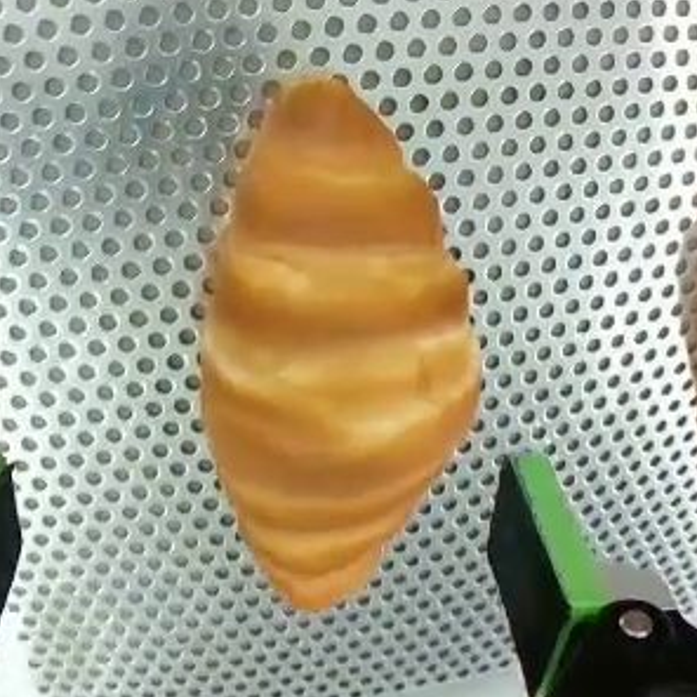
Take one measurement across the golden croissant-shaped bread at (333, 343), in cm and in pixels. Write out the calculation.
Real span ≈ 6.2 cm
Endpoints: (202, 350), (471, 337)
Span in pixels = √((471 − 202)² + (350 − 337)²) = 269 px
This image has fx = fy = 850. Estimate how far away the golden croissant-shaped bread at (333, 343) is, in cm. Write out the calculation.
Depth = focal length × real span / span in pixels = 850 × 6.2 / 269 = 19.6 cm
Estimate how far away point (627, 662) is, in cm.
8.1
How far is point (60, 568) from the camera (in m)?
0.246
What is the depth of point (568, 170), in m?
0.220
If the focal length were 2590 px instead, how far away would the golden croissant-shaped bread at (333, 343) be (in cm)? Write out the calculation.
Depth = focal length × real span / span in pixels = 2590 × 6.2 / 269 = 59.7 cm
